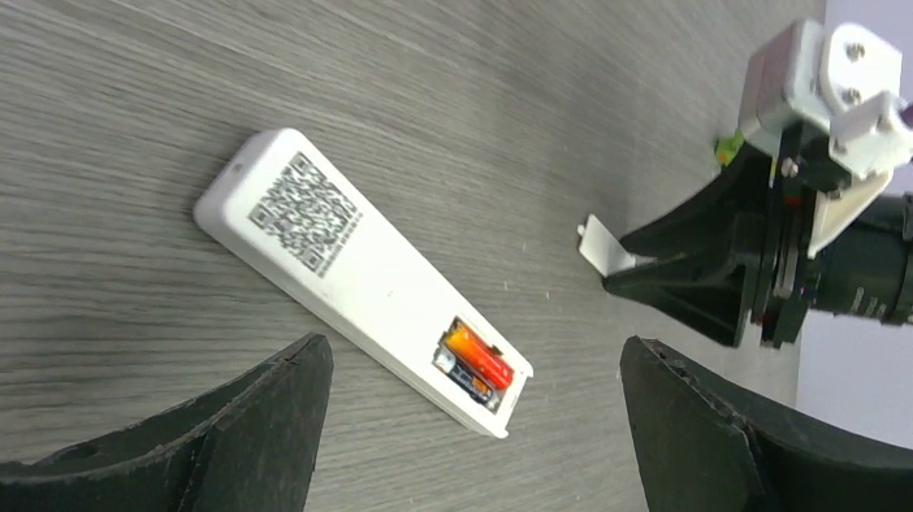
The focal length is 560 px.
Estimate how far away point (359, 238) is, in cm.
17.6
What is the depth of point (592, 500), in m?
0.337
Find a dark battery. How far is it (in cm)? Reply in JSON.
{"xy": [449, 364], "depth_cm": 21.1}
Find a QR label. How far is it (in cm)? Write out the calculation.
Location: (303, 212)
Edge pixels: (273, 186), (345, 244)
Size in the image = √((345 - 273)² + (244 - 186)²) = 92 px
Physical size ≈ 2.7 cm
Depth = focal length · physical size / size in the image = 560 · 2.7 / 92 = 16.4 cm
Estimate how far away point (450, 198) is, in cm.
23.4
